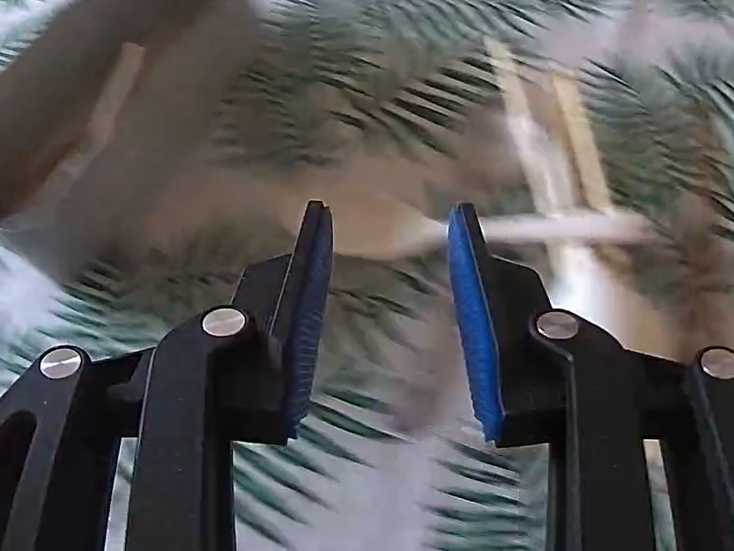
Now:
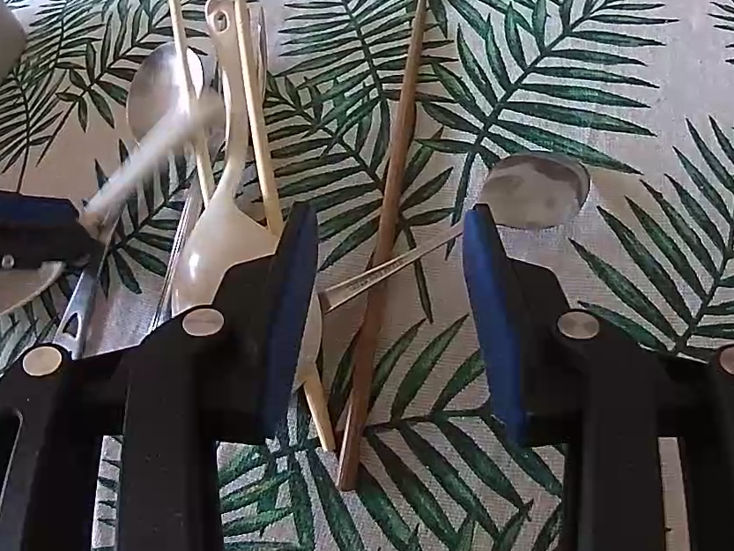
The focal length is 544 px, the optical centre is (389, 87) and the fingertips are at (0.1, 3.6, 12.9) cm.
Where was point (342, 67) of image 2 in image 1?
[642, 152]
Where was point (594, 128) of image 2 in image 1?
out of view
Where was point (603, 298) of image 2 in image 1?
out of view
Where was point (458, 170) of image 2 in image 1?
out of view
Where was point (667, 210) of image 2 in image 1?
out of view
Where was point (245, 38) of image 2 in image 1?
[582, 117]
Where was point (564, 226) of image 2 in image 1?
out of view
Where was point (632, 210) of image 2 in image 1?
out of view
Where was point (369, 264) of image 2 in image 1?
[691, 321]
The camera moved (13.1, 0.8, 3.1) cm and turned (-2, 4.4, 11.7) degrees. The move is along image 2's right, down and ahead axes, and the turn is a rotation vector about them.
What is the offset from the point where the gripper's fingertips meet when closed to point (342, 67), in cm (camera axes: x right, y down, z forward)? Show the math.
Match in image 1: (642, 152)
Lens distortion: too large to triangulate
Depth by eye ≈ 23.3 cm
Right of the camera = (x − centre x) × depth / focal length = (342 − 389) × 23.3 / 544 = -2.0 cm
Down from the camera = (y − centre y) × depth / focal length = (67 − 87) × 23.3 / 544 = -0.9 cm
Offset = (right, down, depth) − fingertips = (-2.0, -0.9, 23.3) − (0.1, 3.6, 12.9) = (-2.1, -4.5, 10.4) cm
Between the fingers? no
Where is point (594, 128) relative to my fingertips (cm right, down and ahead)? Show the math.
Match in image 1: out of view, so can't triangulate
Depth by eye ≈ 19.1 cm
Right of the camera ≈ 7.6 cm
Down from the camera ≈ 1.5 cm
Offset = (right, down, depth) − fingertips = (7.6, 1.5, 19.1) − (0.1, 3.6, 12.9) = (7.5, -2.1, 6.2) cm
Between the fingers? no
